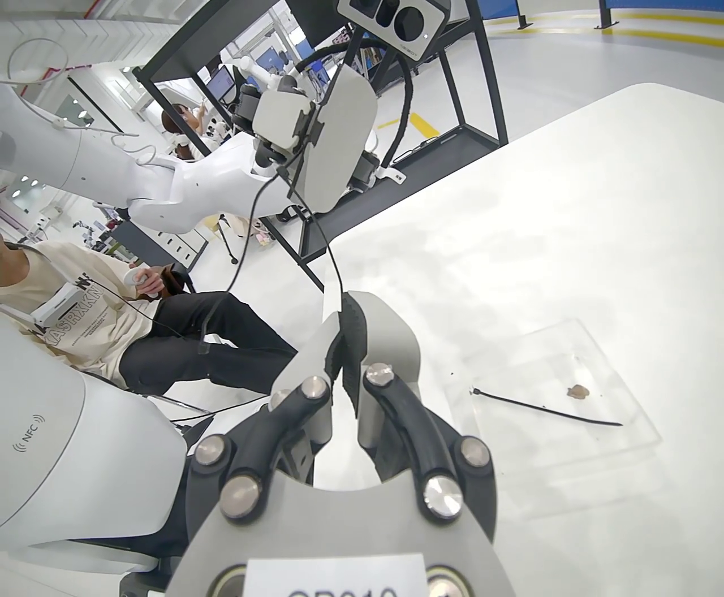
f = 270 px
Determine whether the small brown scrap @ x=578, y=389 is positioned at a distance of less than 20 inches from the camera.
Yes
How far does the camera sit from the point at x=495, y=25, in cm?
203.0 centimeters
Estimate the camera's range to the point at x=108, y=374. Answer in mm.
793 millimeters
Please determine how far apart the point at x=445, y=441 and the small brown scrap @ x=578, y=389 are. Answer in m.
0.209 meters
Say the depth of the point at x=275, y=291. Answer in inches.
62.0 inches
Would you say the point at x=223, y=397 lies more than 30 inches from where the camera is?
Yes
